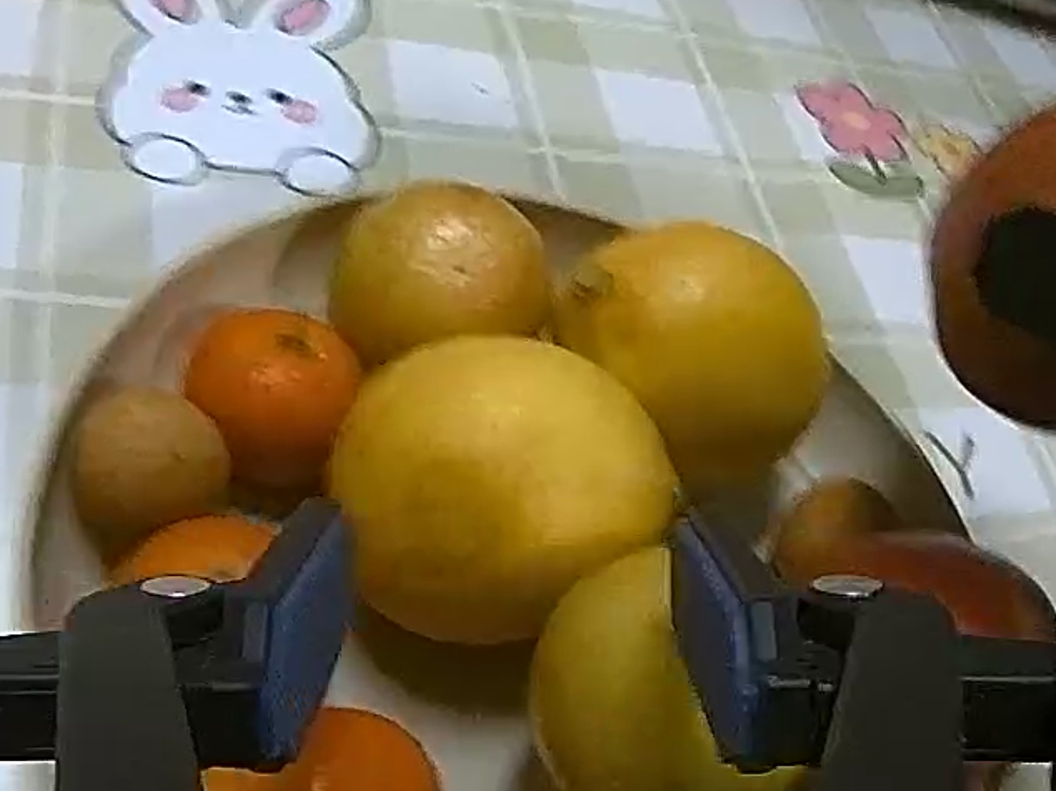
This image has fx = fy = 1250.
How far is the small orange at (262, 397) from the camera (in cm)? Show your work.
Physical span ≈ 3.2 cm
Endpoints: (233, 468), (298, 313)
Apparent span = √((298 − 233)² + (468 − 313)²) = 168 px
Distance from the camera = focal length × physical span / apparent span = 1250 × 3.2 / 168 = 23.8 cm
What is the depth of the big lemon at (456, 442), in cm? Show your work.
Physical span ≈ 4.9 cm
Endpoints: (393, 362), (567, 585)
Apparent span = √((567 − 393)² + (585 − 362)²) = 283 px
Distance from the camera = focal length × physical span / apparent span = 1250 × 4.9 / 283 = 21.6 cm
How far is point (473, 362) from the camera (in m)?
0.214
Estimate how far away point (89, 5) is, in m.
0.321
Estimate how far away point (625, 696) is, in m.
0.179
